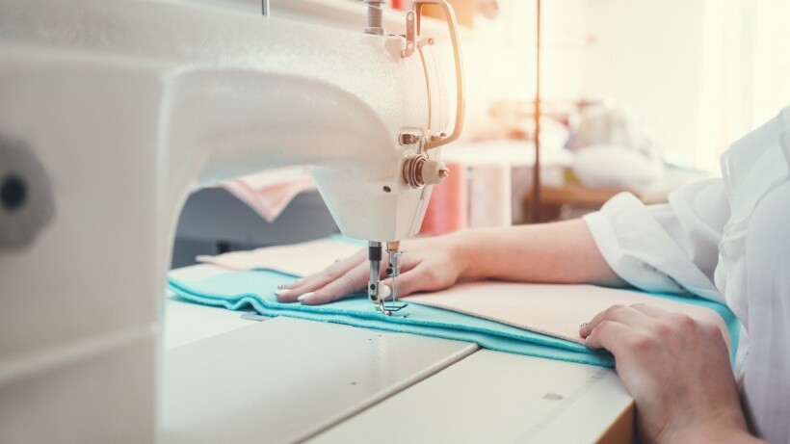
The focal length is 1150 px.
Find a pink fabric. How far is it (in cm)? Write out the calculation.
Position in the image: (547, 304)
Opposite edges: (403, 299), (724, 322)
Size in pixels = √((724 − 403)² + (322 − 299)²) = 322 px
True size ≈ 30.3 cm
Distance = focal length × true size ÷ size in pixels = 1150 × 30.3 ÷ 322 = 108.2 cm
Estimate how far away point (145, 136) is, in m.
0.767
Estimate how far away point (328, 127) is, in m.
0.917
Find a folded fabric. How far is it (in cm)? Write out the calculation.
Position in the image: (410, 324)
Opposite edges: (168, 285), (734, 351)
Size in pixels = √((734 − 168)² + (351 − 285)²) = 570 px
True size ≈ 51.4 cm
Distance = focal length × true size ÷ size in pixels = 1150 × 51.4 ÷ 570 = 103.7 cm
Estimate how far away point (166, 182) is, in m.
0.787
